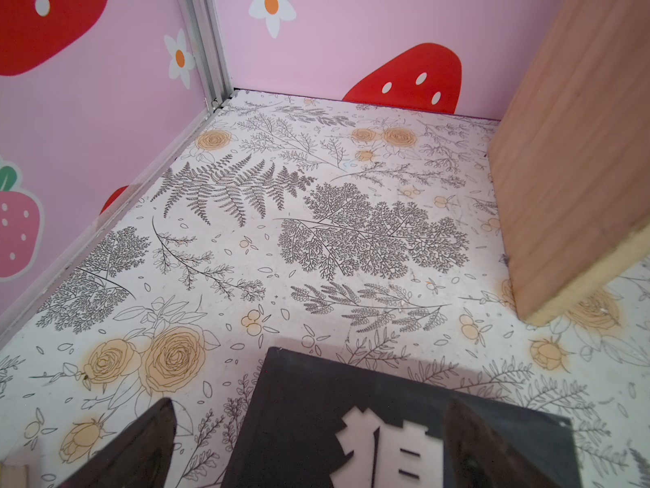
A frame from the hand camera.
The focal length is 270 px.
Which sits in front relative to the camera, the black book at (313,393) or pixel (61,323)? The black book at (313,393)
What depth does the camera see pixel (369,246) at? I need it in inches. 9 in
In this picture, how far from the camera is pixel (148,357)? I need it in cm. 16 cm
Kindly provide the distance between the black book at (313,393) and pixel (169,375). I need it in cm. 9 cm
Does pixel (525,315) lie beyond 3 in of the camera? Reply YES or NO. YES
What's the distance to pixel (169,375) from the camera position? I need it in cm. 16 cm
